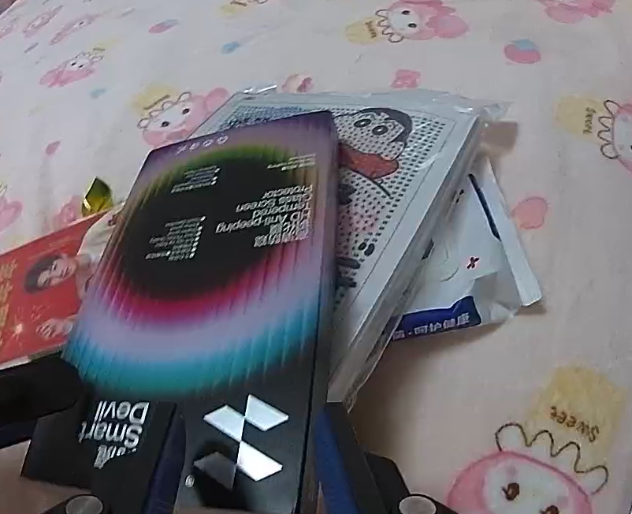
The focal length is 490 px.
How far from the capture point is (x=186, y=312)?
0.538 feet

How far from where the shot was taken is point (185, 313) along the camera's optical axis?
0.539 feet

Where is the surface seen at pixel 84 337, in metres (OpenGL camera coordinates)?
(-0.088, -0.030, -0.169)

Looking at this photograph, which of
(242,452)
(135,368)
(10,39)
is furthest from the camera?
(10,39)

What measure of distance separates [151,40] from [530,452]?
1.621ft

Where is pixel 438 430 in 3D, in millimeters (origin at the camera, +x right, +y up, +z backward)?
(51, -68, -181)

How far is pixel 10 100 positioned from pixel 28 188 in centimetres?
23.7

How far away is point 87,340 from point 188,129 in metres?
0.219

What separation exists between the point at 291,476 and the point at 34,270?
20.0 cm

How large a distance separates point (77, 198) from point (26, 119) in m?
0.195

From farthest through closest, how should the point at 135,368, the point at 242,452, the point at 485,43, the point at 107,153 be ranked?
the point at 107,153, the point at 485,43, the point at 135,368, the point at 242,452

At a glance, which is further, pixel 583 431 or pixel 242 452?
pixel 583 431

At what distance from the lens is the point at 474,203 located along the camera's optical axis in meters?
0.218

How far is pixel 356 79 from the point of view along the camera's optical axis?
326mm

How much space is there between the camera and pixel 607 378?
6.81 inches

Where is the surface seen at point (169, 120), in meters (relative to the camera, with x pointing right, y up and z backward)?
(-0.113, 0.109, -0.358)

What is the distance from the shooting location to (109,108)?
391mm

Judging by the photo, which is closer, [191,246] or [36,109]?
[191,246]

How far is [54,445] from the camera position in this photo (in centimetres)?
13.9

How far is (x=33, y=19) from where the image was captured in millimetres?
712

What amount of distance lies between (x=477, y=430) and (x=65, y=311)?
0.632 feet

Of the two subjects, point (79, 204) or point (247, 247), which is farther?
point (79, 204)

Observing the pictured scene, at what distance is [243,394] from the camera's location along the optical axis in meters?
0.132
